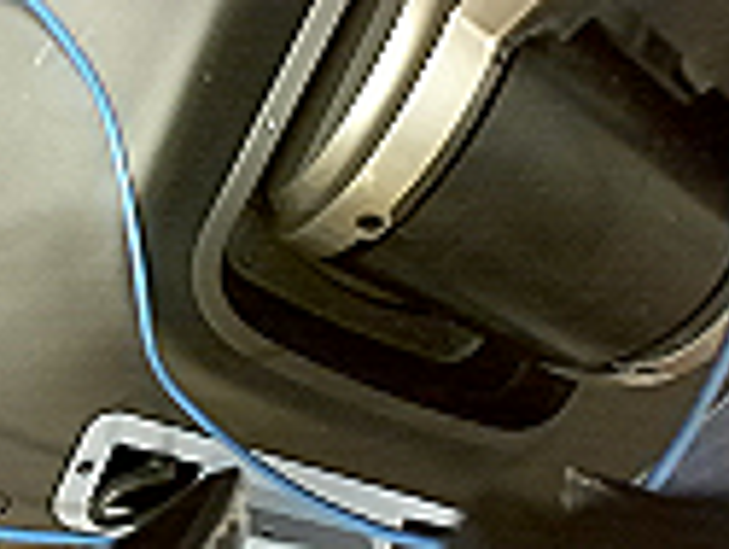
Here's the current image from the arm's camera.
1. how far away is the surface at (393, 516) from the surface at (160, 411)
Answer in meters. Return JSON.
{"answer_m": 0.140}
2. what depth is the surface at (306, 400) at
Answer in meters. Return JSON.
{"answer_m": 0.247}
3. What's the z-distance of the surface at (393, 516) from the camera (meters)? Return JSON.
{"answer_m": 0.280}
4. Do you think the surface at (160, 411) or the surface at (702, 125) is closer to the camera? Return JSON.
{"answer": "surface at (702, 125)"}
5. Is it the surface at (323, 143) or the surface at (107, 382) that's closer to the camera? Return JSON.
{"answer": "surface at (323, 143)"}
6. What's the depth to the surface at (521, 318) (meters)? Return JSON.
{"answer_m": 0.197}
